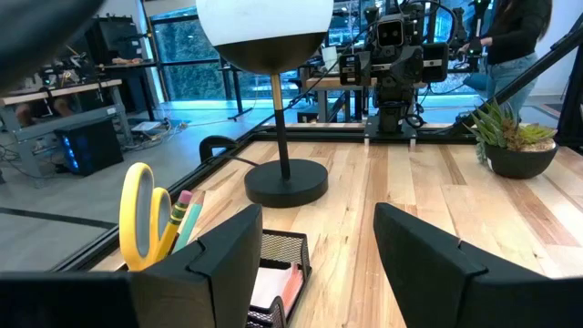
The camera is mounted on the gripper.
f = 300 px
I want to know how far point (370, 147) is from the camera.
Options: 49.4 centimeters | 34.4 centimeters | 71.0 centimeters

71.0 centimeters

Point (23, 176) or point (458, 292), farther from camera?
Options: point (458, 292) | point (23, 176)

point (23, 176)

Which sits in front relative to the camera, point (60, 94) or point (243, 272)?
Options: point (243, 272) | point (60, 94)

point (243, 272)

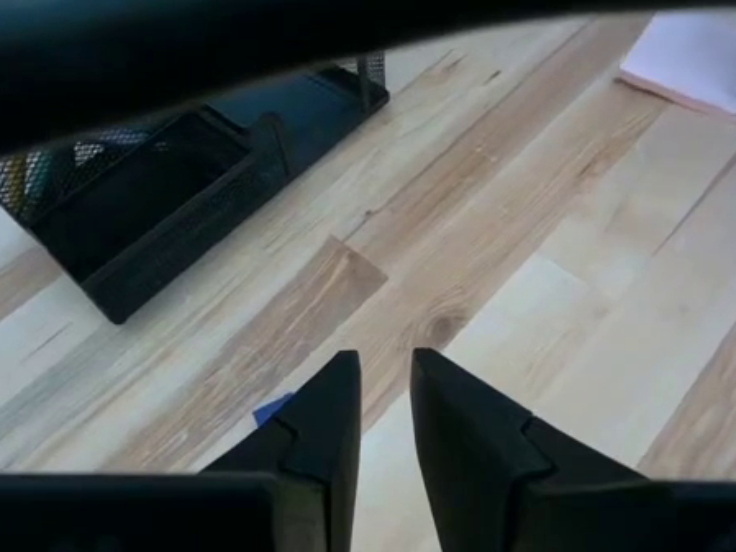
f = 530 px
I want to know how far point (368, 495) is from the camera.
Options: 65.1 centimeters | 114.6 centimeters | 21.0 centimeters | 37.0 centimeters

21.0 centimeters

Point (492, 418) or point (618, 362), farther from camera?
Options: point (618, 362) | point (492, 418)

point (618, 362)

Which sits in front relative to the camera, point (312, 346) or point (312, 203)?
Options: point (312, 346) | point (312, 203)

point (312, 346)

